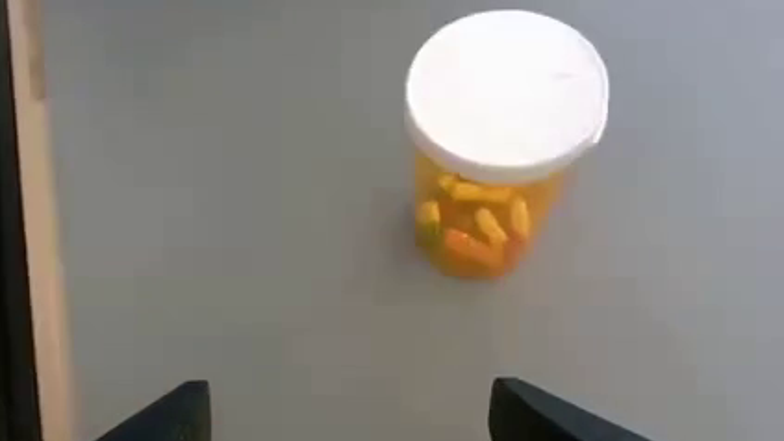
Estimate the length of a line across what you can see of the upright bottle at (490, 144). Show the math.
Actual size ≈ 3.9 cm
Edges: (414, 144), (597, 144)
Apparent size = 597 − 414 = 183 px
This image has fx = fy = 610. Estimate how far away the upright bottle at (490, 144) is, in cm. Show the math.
Distance from the camera = focal length × actual size ÷ apparent size = 610 × 3.9 ÷ 183 = 13.0 cm
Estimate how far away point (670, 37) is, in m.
0.206
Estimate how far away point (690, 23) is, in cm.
20.7
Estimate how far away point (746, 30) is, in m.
0.203
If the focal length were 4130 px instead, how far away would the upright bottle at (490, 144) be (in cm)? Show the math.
Distance from the camera = focal length × actual size ÷ apparent size = 4130 × 3.9 ÷ 183 = 88.0 cm
